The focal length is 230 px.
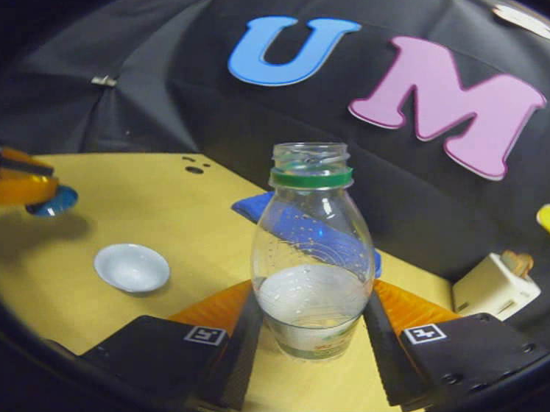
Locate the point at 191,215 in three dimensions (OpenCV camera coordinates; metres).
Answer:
(-0.156, 0.018, 0.388)

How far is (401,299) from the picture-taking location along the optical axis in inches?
3.87

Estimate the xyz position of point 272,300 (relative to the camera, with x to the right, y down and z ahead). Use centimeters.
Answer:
(-0.3, 5.4, 10.4)

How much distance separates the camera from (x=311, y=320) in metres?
0.10

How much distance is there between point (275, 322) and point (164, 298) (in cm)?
16.4

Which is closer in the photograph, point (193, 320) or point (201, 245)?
point (193, 320)

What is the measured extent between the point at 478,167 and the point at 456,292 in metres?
0.38

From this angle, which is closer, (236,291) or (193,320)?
(193,320)

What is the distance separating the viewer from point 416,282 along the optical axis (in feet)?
1.39

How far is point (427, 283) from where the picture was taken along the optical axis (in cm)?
42.7

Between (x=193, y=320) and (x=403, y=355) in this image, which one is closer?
(x=403, y=355)

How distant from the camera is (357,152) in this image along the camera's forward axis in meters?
0.44

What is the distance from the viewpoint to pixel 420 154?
0.37 meters

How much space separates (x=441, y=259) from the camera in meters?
0.43

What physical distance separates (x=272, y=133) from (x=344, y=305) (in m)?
0.51

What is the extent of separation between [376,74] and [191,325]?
19.99 inches

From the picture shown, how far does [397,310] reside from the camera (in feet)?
0.29
